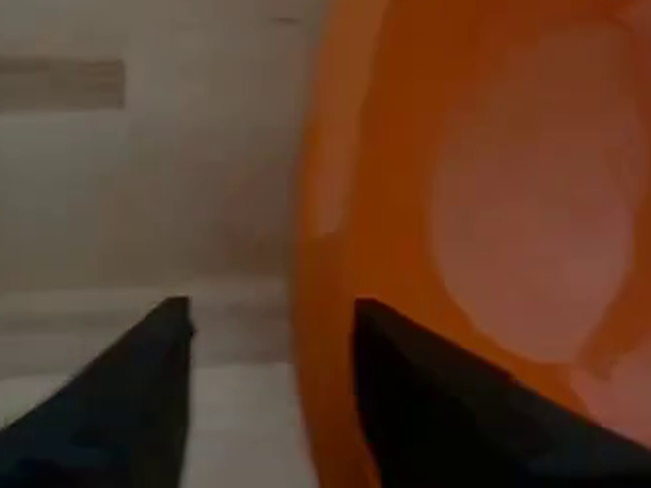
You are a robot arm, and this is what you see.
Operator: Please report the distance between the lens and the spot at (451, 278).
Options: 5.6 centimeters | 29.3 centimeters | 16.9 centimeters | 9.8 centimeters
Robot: 16.9 centimeters
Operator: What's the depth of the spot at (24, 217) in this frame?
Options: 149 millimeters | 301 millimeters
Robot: 149 millimeters
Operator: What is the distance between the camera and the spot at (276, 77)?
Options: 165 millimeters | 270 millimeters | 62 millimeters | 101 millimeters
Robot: 165 millimeters
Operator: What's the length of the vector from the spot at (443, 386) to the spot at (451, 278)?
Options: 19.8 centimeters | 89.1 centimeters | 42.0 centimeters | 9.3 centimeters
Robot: 9.3 centimeters
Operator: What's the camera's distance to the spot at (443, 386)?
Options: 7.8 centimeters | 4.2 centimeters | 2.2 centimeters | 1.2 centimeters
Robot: 7.8 centimeters
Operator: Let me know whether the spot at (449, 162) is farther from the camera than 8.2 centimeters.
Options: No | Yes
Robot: Yes
